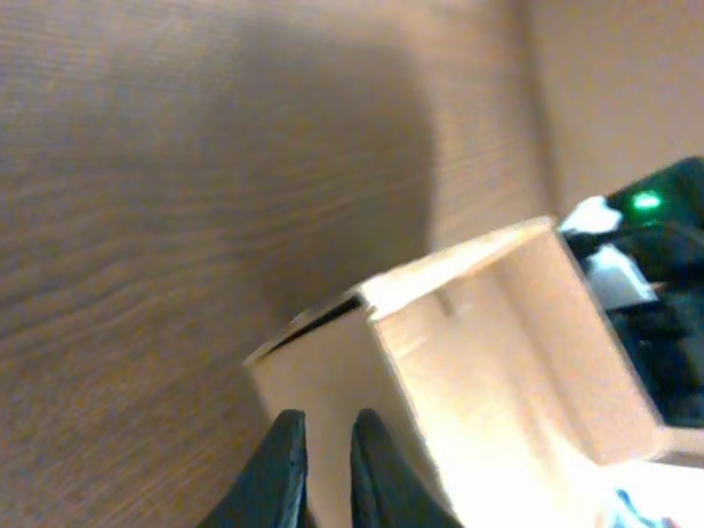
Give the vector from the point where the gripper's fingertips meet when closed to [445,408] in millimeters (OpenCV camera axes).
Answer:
(41, 24, 97)

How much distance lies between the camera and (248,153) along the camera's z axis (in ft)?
0.659

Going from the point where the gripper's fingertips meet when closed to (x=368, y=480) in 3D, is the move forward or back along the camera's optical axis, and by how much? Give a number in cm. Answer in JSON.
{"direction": "back", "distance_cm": 3.0}

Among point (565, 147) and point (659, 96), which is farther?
point (565, 147)

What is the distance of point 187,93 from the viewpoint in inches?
6.96

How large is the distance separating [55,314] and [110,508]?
6.0 centimetres

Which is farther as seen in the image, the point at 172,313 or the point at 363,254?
the point at 363,254

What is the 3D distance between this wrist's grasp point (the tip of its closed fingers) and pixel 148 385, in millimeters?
85

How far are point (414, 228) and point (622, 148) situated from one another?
20.87 inches

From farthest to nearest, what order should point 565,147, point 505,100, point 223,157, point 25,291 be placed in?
point 565,147, point 505,100, point 223,157, point 25,291

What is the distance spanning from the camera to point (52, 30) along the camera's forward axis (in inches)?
5.42

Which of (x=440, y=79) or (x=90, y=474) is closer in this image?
(x=90, y=474)

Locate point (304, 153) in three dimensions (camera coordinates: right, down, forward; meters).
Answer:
(-0.024, -0.054, 0.233)

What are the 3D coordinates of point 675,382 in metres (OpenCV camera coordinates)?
(0.178, 0.065, 0.266)

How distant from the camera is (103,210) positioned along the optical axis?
0.146 meters

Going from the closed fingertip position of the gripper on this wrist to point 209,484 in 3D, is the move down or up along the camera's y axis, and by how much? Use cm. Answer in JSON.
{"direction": "down", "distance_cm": 4.5}

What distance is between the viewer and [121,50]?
0.512ft

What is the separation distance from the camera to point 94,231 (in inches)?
5.61

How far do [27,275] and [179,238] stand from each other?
0.168ft

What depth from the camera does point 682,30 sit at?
628mm

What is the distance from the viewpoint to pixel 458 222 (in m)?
0.390

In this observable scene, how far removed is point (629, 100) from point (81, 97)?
73.4cm

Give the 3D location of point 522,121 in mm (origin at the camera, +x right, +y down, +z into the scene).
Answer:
(218, -183, 614)

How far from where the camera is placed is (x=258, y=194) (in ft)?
0.667

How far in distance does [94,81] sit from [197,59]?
0.153ft

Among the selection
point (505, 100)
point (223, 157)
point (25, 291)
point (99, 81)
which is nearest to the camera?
point (25, 291)

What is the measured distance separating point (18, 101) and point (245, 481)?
126mm
